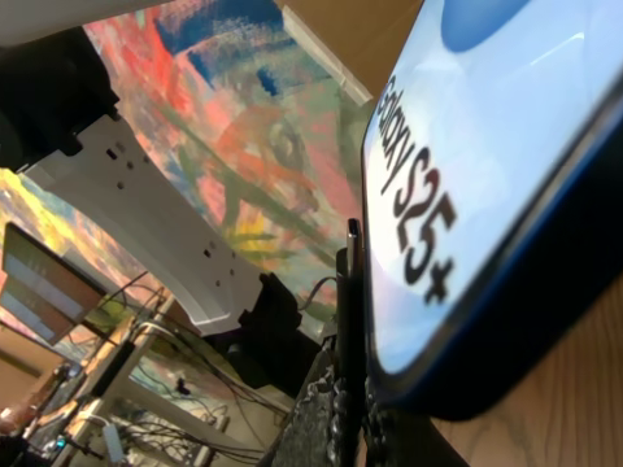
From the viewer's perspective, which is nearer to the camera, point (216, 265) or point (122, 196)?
point (122, 196)

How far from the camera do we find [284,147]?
100.0cm

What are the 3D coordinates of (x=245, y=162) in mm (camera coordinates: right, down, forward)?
(-164, -180, 1088)

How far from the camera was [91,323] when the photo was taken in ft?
7.07

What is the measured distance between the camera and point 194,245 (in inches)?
13.89

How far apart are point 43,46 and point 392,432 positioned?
32.1 cm

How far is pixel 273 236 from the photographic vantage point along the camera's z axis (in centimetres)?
126.0

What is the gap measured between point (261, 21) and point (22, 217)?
154.0cm

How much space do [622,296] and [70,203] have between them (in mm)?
393

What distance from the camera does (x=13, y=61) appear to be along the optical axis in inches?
10.44

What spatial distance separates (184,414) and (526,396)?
1461 millimetres

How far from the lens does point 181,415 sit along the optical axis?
4.972 feet

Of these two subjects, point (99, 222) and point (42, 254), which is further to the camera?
point (42, 254)

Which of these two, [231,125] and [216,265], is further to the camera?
[231,125]

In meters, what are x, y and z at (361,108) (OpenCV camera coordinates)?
(0.103, -0.255, 0.850)

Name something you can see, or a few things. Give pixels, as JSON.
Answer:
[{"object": "white screen lettering", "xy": [502, 170]}]

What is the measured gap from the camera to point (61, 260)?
1563mm

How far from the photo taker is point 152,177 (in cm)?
33.5
